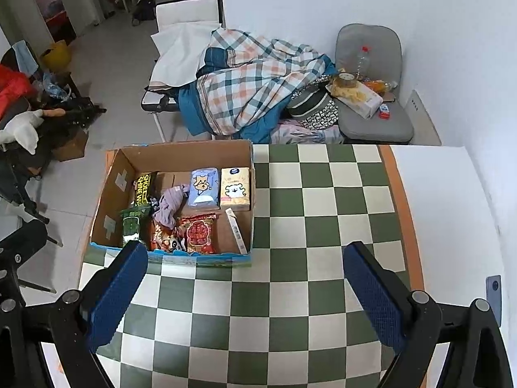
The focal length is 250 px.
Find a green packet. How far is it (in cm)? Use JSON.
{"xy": [132, 226], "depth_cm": 49.6}
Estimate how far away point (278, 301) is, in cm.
44.7
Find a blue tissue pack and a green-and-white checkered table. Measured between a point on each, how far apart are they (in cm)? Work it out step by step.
Blue tissue pack: at (204, 188), depth ~ 56.0 cm
Green-and-white checkered table: at (312, 247), depth ~ 50.2 cm
Offset in the image plane ~ 26.1 cm
Depth offset = 56.0 - 50.2 = 5.8 cm
Straight-line distance = sqrt(offset in the image plane**2 + depth offset**2) = sqrt(26.1**2 + 5.8**2) = 26.7 cm
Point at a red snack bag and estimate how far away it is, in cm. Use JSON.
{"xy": [199, 233], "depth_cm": 50.0}
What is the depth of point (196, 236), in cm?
49.5
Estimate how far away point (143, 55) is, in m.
2.373
